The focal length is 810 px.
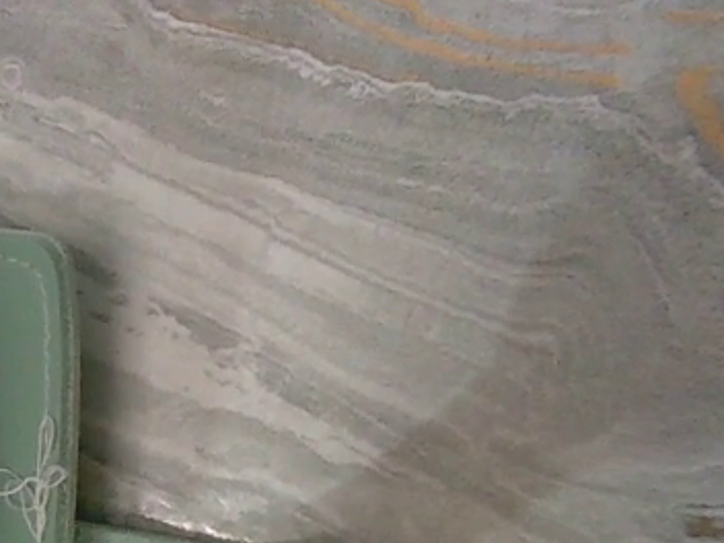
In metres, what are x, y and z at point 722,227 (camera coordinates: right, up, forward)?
(0.039, 0.005, 0.091)

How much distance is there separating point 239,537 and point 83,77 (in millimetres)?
67

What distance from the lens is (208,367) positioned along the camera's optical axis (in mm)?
107

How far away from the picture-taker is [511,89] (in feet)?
0.313

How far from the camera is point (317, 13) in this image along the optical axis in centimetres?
10.0

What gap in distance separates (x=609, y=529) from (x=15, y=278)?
3.26 inches

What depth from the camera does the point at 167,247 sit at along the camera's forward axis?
0.107 m

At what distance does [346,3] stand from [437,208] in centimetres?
2.7

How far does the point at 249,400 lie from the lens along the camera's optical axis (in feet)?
0.347

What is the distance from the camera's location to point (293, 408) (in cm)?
10.4

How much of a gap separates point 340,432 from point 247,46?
0.166 ft

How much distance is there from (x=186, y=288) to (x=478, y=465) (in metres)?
0.044

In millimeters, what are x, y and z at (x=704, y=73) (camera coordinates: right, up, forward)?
(36, 21, 91)

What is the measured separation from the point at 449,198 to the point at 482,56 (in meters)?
0.017

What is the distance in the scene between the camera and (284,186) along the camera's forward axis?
0.103 m

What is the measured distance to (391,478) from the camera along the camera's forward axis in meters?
0.102

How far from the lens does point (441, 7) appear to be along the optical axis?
0.317 ft

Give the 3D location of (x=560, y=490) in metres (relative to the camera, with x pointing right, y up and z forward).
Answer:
(0.023, -0.026, 0.097)
